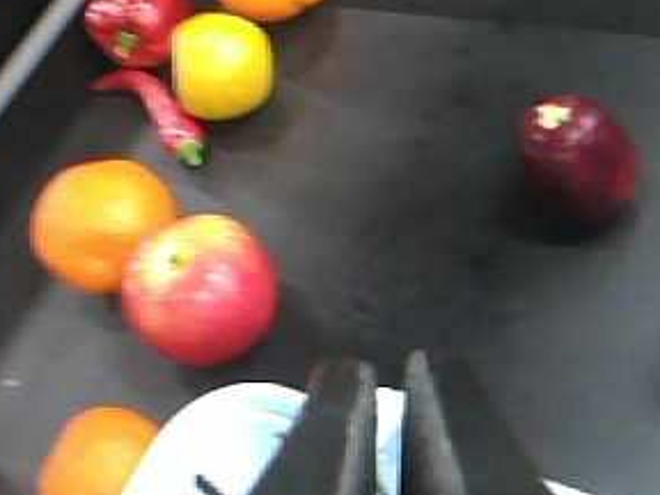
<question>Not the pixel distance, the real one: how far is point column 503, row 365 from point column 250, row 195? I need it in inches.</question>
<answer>About 9.9 in apart.</answer>
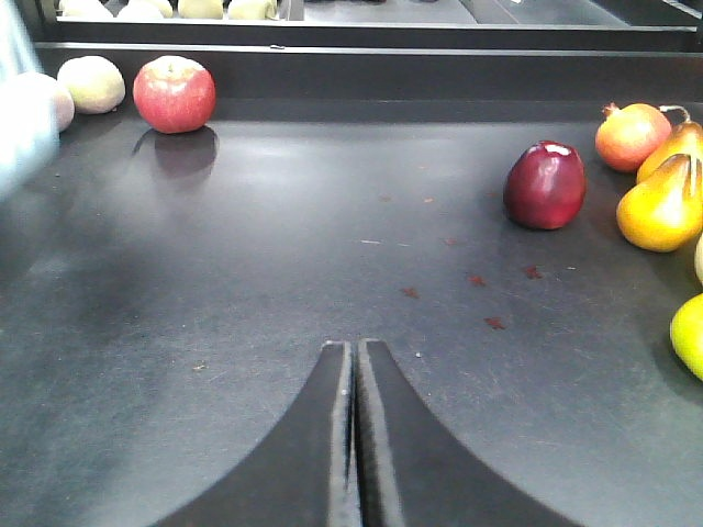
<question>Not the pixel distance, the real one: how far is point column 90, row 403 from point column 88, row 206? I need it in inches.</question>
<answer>About 10.6 in apart.</answer>
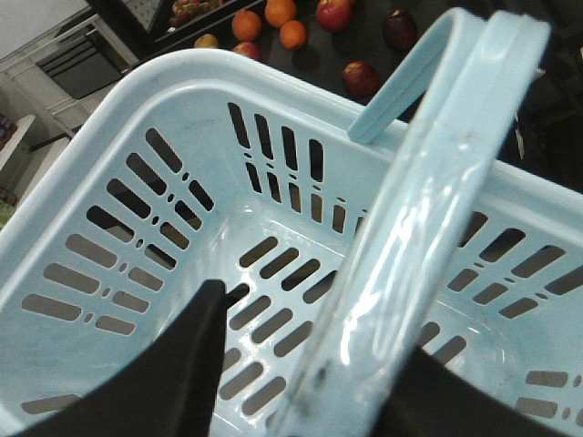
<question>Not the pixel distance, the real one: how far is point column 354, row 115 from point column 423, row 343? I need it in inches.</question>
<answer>About 7.7 in apart.</answer>
